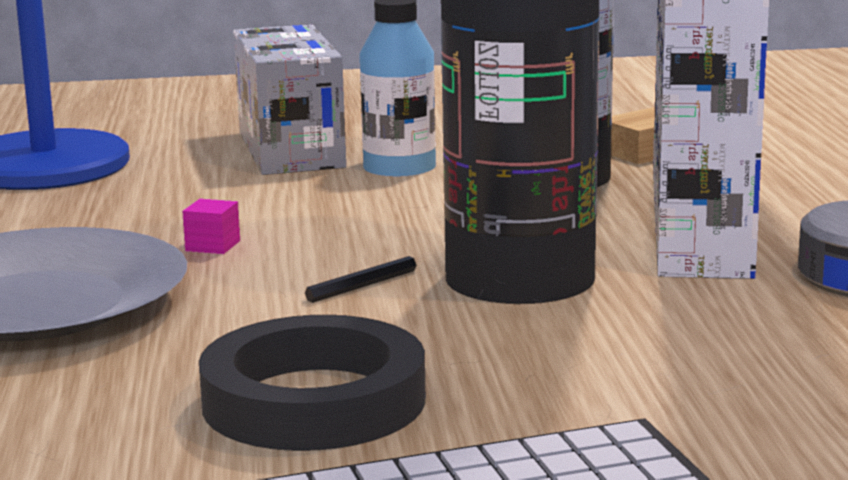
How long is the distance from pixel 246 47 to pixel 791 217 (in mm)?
412

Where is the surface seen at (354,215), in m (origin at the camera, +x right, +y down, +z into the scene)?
(-0.046, -0.016, 1.069)

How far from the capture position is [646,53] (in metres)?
3.387

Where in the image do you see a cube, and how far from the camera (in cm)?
[211,226], 99.6 cm

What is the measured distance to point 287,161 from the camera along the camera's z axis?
3.815 ft

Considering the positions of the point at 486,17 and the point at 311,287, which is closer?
the point at 486,17

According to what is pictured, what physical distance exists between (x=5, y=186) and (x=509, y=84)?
435mm

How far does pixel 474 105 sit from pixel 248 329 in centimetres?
17.8

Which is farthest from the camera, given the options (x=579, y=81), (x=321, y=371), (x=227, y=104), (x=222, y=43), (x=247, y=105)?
(x=222, y=43)

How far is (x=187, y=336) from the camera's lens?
87.4 centimetres

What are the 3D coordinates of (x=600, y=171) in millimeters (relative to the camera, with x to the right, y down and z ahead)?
(122, -47, 1117)

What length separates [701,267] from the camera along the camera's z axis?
94.1 centimetres

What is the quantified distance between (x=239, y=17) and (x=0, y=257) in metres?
2.557

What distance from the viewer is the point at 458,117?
0.892m

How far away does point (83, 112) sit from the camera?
1.348 meters

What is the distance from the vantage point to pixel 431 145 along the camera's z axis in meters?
1.160

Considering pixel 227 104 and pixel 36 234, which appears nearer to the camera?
pixel 36 234

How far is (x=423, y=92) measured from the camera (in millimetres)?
1141
